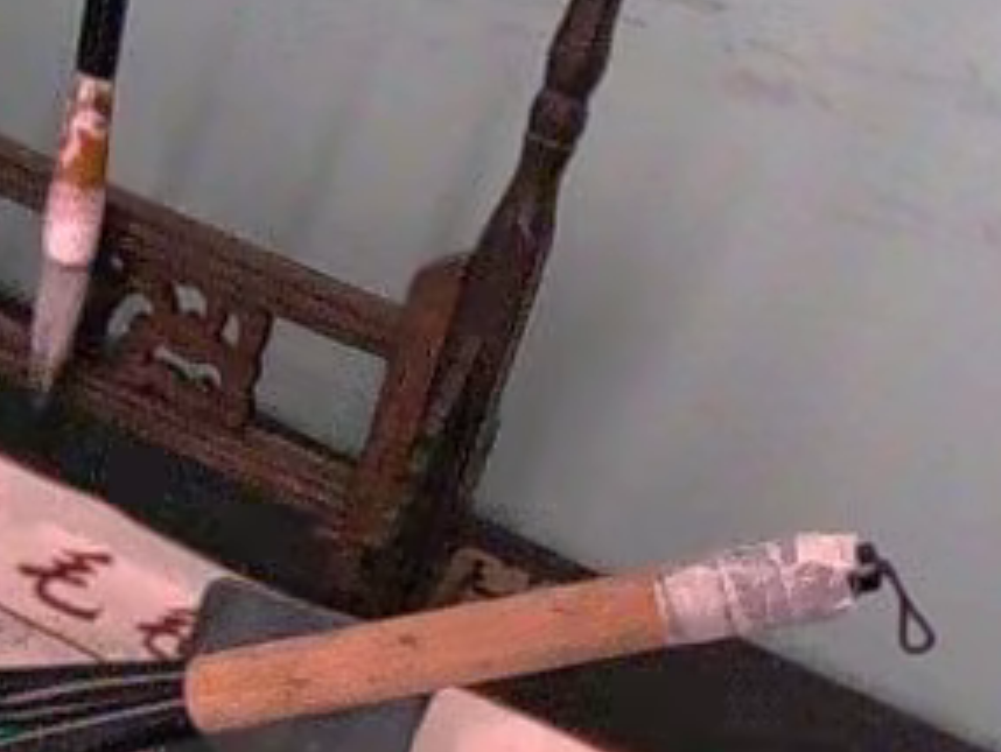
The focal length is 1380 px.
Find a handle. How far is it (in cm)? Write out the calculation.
Location: (803, 578)
Edge pixels: (186, 702), (862, 567)
Size in pixels = √((862 - 186)² + (702 - 567)²) = 689 px
Real size ≈ 11.4 cm
Depth = focal length · real size / size in pixels = 1380 · 11.4 / 689 = 22.8 cm
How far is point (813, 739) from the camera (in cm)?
41.7
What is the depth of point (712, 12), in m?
0.39
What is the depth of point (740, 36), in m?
0.39
